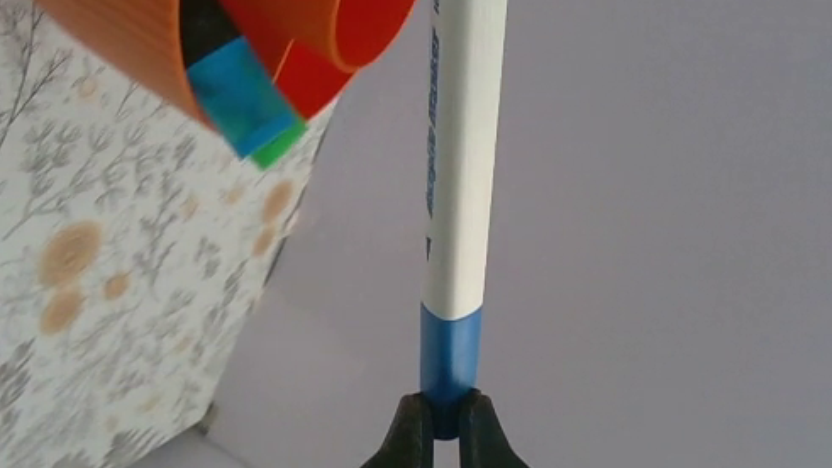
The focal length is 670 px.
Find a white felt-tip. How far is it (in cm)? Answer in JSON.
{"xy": [465, 121], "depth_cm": 11.2}
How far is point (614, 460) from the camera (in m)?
0.592
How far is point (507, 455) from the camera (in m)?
0.099
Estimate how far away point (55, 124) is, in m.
0.294
